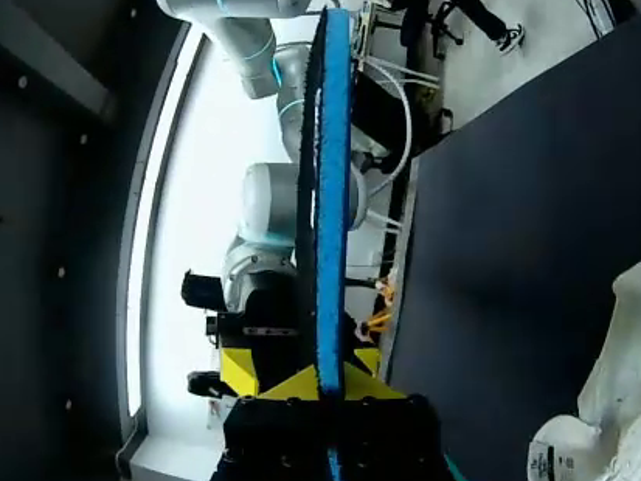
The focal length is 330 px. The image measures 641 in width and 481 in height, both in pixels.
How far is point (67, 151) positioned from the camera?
236.4cm

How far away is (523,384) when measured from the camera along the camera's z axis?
1.195 feet

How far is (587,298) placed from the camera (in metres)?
0.29

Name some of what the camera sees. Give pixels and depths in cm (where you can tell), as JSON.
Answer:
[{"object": "shoe", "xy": [626, 402]}, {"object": "insole", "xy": [331, 169], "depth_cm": 7.6}]

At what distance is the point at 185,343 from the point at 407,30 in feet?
12.24

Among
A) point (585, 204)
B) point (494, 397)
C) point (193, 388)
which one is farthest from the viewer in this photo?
point (193, 388)

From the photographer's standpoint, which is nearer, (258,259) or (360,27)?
(258,259)

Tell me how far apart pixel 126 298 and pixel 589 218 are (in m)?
3.23

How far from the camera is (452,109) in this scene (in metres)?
2.39

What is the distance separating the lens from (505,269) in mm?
471

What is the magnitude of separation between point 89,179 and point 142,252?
0.95m

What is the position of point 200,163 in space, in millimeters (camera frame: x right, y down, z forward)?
(-1226, -781, 3137)

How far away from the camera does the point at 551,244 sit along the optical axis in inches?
14.48

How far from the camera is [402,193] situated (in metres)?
3.25

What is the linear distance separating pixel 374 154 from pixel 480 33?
1320mm

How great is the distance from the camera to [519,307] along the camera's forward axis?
0.42 meters

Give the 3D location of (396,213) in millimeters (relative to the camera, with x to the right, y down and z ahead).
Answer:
(776, -278, 3284)
